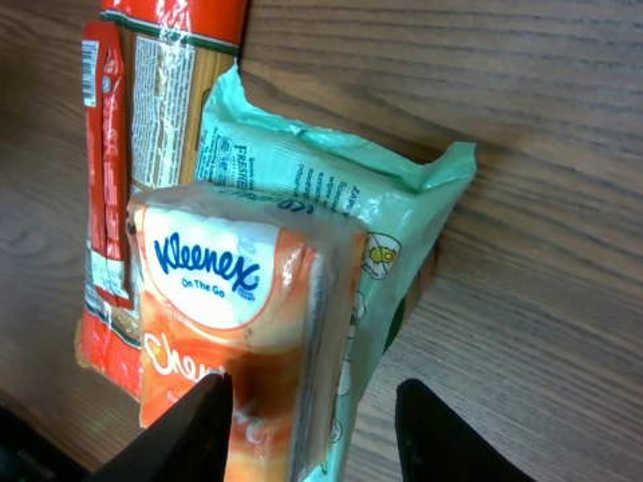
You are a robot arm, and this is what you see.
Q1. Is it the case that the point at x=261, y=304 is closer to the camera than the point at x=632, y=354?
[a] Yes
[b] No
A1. a

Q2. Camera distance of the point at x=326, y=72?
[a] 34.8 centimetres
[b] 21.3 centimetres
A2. b

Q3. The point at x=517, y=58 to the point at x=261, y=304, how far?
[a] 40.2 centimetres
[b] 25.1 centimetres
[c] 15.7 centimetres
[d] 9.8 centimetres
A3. c

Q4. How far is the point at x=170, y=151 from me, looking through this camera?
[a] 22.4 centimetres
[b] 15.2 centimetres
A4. a

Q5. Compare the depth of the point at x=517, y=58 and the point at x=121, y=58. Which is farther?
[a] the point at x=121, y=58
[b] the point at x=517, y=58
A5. a

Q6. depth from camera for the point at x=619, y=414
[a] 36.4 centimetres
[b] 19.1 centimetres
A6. b

